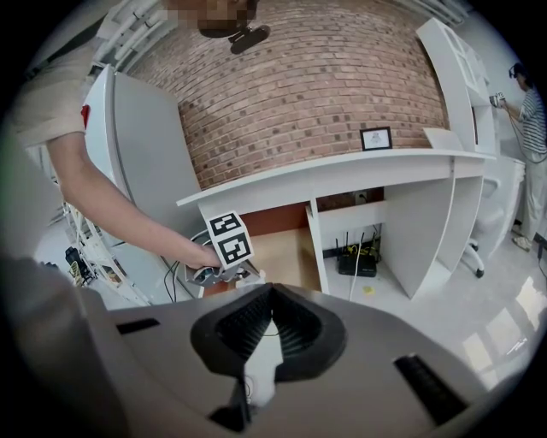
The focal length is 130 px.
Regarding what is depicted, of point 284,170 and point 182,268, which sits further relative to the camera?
point 182,268

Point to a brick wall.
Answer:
(308, 85)

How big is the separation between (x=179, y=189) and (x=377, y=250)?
4.588 ft

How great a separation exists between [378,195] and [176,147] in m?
1.362

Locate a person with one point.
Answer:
(532,127)

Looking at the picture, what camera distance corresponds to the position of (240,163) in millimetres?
803

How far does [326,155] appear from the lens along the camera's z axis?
0.731 meters

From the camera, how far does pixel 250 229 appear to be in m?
0.454

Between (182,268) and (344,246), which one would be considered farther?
(344,246)

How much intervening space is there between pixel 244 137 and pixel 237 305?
89.4 centimetres

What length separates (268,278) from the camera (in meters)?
0.359

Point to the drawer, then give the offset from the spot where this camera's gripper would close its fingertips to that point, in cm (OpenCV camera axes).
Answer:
[279,249], offset (2.0, 4.1, 30.6)

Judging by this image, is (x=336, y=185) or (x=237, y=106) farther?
(x=237, y=106)

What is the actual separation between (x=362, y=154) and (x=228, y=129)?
83.5cm

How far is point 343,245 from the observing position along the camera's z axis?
35.91 inches

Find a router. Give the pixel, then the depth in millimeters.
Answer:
(362, 261), 773 millimeters

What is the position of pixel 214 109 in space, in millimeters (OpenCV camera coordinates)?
(-404, -740, 655)

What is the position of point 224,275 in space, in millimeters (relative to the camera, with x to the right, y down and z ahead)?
(-106, 115, 249)

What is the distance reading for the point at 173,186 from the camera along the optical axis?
581 millimetres

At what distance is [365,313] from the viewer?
54mm

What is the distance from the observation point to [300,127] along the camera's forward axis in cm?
67.8
